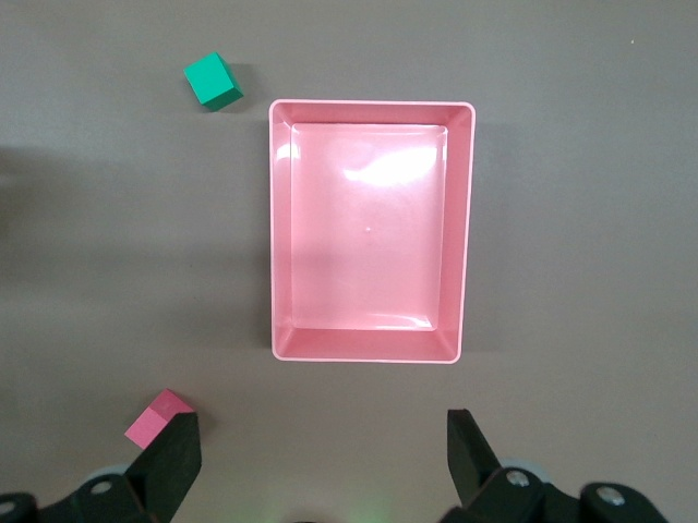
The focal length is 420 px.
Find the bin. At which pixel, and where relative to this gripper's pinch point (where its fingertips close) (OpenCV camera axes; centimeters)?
[461, 234], offset (14.8, -9.5, 36.2)

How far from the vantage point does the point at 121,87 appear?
0.579 metres

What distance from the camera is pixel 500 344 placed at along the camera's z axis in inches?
25.08

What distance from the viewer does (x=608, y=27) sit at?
559 mm

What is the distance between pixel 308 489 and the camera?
68.4cm

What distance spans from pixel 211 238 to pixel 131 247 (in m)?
0.120

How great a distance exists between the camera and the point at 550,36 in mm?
562

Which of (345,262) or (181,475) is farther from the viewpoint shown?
(345,262)

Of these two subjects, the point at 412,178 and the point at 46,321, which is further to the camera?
the point at 46,321

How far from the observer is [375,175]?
59.5cm

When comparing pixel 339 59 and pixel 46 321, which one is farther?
pixel 46 321

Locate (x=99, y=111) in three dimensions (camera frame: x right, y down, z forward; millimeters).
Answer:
(-352, -213, 585)

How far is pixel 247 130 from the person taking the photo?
588 mm

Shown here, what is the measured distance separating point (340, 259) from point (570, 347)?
37.3cm

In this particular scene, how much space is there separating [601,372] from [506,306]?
7.28 inches

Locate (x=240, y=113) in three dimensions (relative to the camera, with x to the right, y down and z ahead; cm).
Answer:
(-15.4, -20.8, 58.4)

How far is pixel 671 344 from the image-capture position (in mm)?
634

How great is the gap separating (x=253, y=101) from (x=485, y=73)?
320 millimetres
